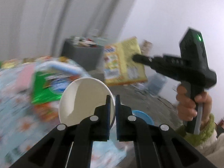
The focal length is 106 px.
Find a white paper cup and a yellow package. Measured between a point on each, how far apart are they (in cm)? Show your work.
White paper cup: at (85, 100), depth ≈ 14.3 cm
Yellow package: at (123, 63), depth ≈ 22.5 cm
Offset across the image ≈ 8.6 cm
Depth offset = 22.5 - 14.3 = 8.2 cm
Straight-line distance = sqrt(offset across the image^2 + depth offset^2) = sqrt(8.6^2 + 8.2^2) = 11.9 cm
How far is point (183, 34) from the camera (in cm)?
154.0
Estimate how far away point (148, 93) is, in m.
1.806
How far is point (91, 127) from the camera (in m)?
0.069
